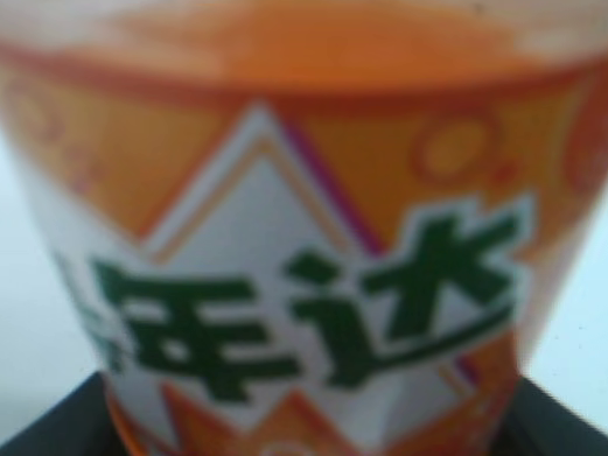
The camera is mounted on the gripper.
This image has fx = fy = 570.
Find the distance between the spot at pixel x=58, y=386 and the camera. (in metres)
0.185

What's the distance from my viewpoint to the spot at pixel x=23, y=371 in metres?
0.189

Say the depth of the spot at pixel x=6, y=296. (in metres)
0.208

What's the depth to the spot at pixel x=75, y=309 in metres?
0.205

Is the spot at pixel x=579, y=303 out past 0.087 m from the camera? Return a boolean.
True

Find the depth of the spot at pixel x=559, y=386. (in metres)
0.190

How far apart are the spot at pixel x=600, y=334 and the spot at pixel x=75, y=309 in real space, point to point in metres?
0.183

